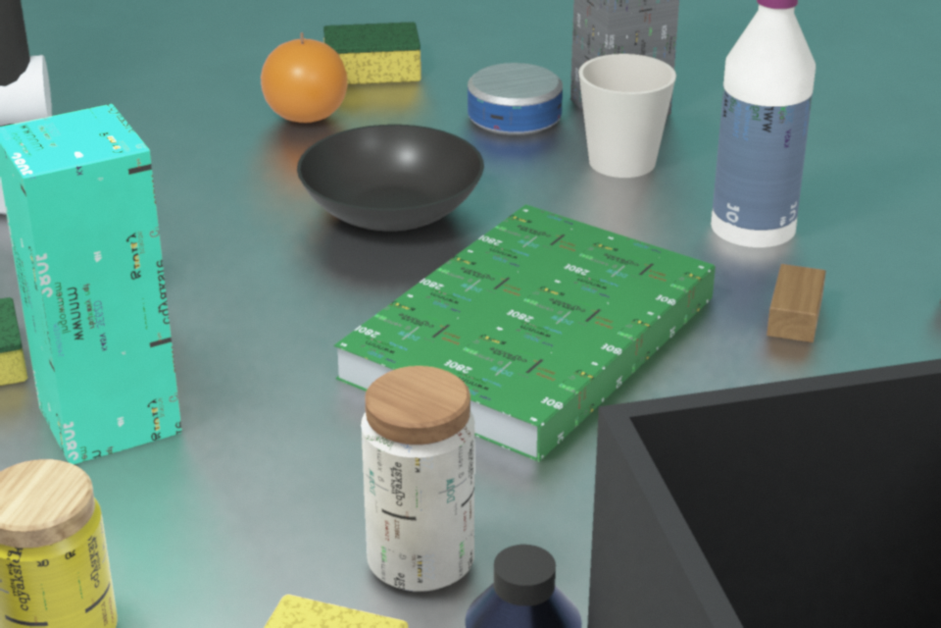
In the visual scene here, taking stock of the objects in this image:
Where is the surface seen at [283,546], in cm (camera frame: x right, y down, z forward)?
(-11.2, 13.9, 98.9)

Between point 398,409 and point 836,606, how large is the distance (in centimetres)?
25.3

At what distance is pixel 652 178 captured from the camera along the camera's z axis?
138.9cm

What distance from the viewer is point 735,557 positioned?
78.7cm

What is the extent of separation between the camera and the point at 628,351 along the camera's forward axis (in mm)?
1127

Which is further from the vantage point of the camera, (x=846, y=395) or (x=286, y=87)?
(x=286, y=87)

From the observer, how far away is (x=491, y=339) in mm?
1129

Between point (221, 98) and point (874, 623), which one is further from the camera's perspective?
point (221, 98)

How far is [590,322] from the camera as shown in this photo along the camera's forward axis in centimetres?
114.7

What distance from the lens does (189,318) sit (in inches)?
47.37

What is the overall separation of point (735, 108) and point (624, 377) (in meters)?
0.244

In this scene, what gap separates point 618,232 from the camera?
131.1 cm

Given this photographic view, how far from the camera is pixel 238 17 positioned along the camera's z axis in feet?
5.533

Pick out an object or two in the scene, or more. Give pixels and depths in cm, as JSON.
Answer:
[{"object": "box", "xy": [91, 280], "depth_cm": 99.7}, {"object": "can", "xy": [515, 98], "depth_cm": 143.9}]

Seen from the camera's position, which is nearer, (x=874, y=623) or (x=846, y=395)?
(x=846, y=395)

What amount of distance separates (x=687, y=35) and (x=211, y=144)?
1.658 ft

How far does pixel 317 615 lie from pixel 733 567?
0.241m

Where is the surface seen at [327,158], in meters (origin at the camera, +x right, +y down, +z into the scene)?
(-0.117, -0.128, 1.359)
